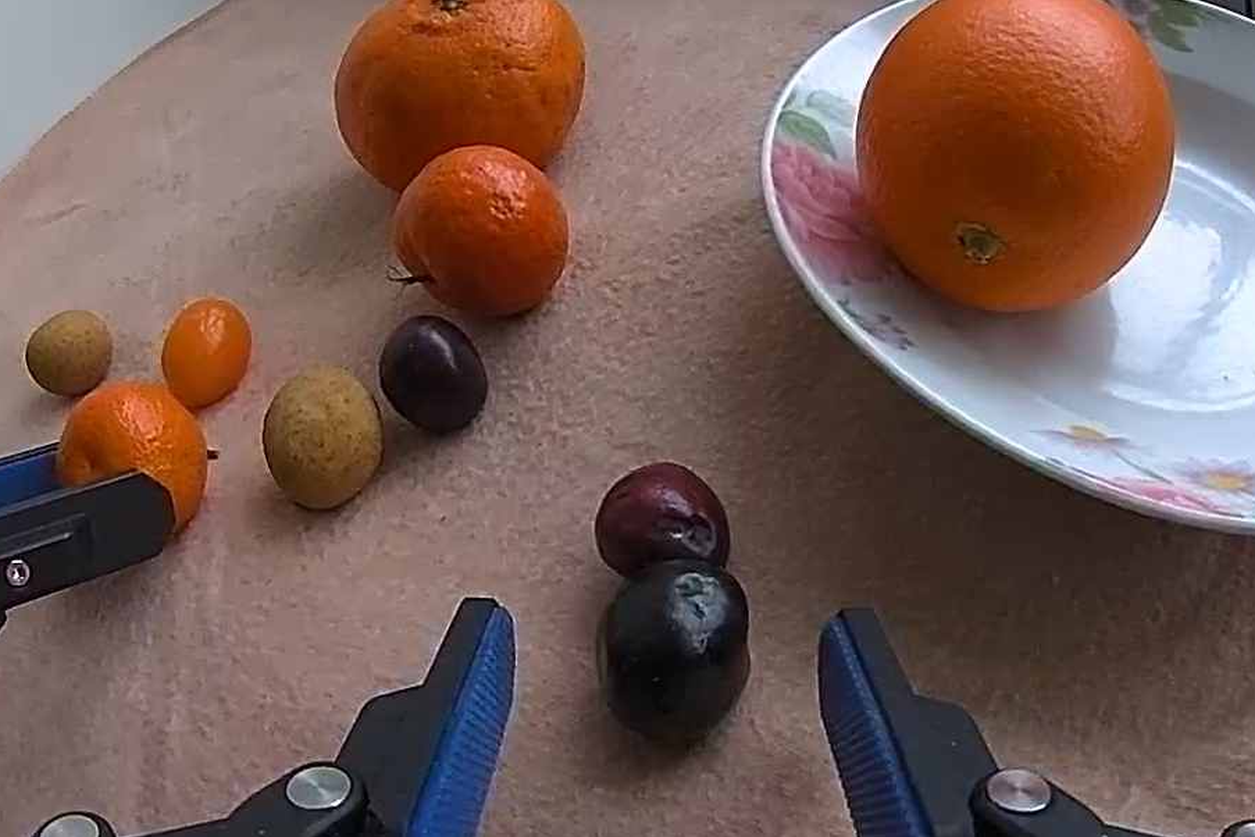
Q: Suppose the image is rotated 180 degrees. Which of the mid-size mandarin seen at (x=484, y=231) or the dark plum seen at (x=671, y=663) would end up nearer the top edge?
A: the dark plum
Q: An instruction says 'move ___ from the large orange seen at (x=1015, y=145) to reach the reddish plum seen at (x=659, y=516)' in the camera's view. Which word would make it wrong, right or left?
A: right
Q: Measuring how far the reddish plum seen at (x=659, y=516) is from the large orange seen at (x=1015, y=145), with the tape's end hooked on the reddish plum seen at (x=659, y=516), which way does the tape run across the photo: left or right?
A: right
